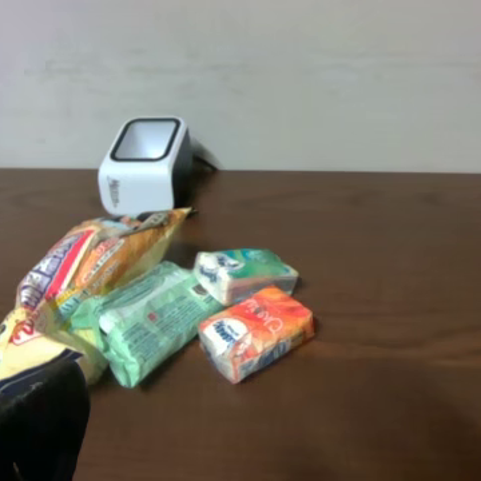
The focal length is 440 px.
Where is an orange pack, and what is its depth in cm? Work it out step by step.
Pixel: (258, 333)
Edges: (210, 357), (304, 306)
Apparent size = √((304 − 210)² + (357 − 306)²) = 107 px
Physical size ≈ 7.6 cm
Distance = focal length × physical size ÷ apparent size = 440 × 7.6 ÷ 107 = 31.3 cm
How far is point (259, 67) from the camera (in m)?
0.554
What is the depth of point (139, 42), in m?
0.553
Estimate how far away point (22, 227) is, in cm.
50.1
